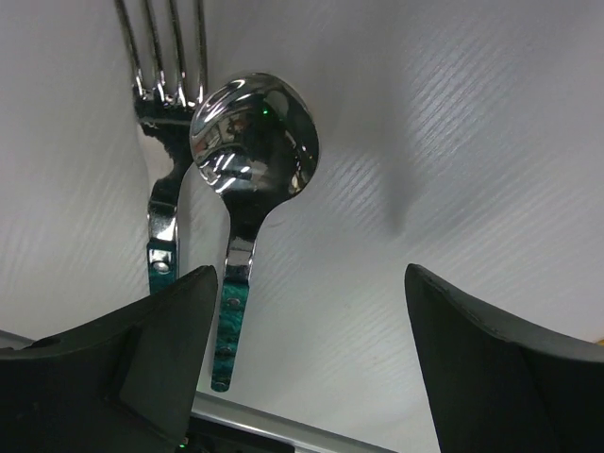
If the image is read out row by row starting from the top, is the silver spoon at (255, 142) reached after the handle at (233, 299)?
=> No.
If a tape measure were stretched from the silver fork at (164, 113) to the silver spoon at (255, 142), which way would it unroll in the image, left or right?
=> Right.
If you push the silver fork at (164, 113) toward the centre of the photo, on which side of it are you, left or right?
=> Left.
